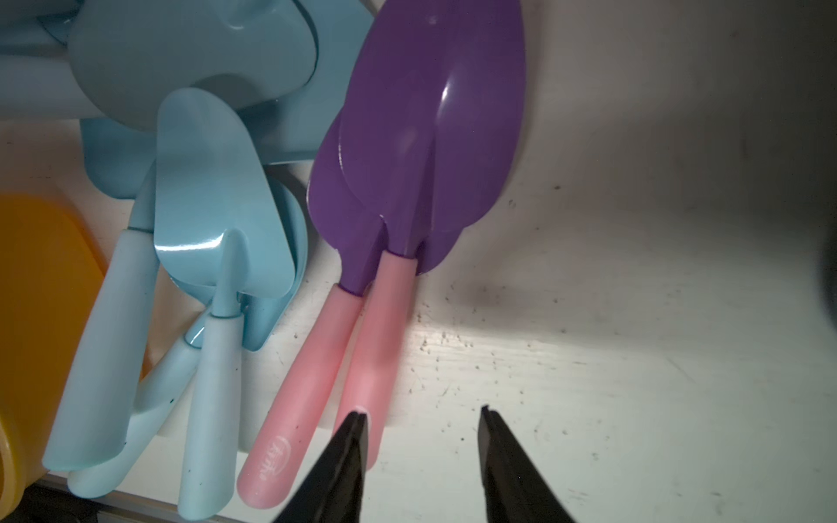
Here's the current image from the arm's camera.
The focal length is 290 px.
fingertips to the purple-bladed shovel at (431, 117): 10.3 cm
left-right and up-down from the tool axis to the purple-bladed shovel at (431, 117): right: 0.3 cm, up: 8.3 cm
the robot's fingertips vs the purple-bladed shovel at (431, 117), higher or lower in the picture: lower
